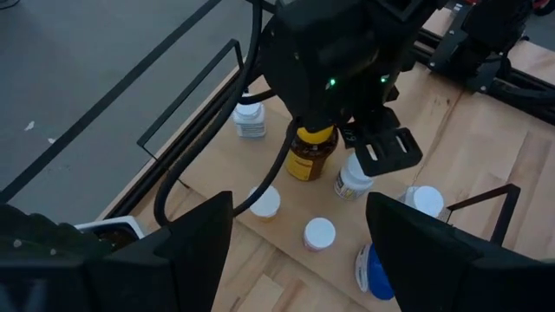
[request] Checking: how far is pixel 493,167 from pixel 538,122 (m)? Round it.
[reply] 0.15
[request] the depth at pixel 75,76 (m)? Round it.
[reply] 1.66
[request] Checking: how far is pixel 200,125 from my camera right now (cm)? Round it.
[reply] 54
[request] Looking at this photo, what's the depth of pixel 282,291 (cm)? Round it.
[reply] 44
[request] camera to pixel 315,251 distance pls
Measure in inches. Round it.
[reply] 16
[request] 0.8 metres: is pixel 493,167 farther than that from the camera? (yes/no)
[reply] no
